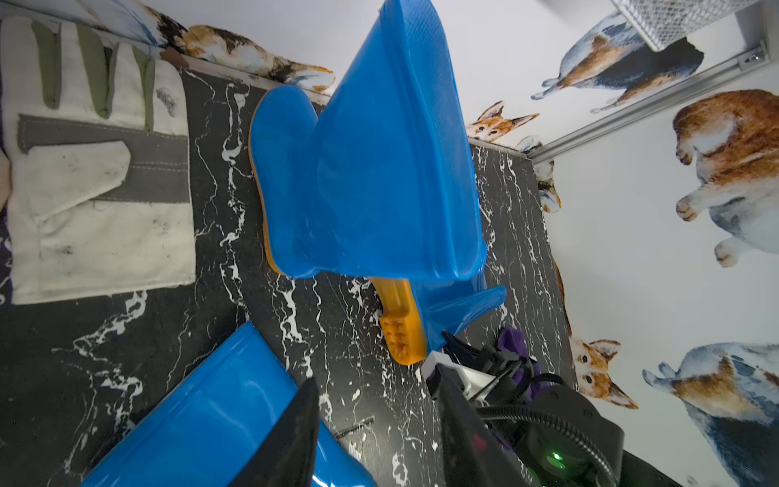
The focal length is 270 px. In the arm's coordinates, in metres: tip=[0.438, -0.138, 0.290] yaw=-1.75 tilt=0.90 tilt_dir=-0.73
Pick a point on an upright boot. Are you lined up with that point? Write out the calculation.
Upright boot: pixel (371, 168)
Spot straight below the gripper: (254, 341)
Offset right in the picture ~ 0.028 m
Offset up in the picture ~ 0.114 m
Picture right, in the arm's axes = (cos(yaw), sin(yaw)) = (cos(-1.75), sin(-1.75)) = (-0.178, -0.984)
Picture up, in the arm's axes = (-sin(yaw), cos(yaw)) = (0.984, -0.178)
Move = offset right * picture right + offset up * picture up = 0.028 * (-0.178, -0.984) + 0.114 * (0.984, -0.178) = (0.107, -0.048) m
Target = tip + move = (0.438, -0.138) + (0.107, -0.048) = (0.545, -0.186) m
Length of the move = sqrt(0.107**2 + (-0.048)**2) = 0.117 m
Lined up (within 0.02 m)? 0.117 >= 0.02, so no
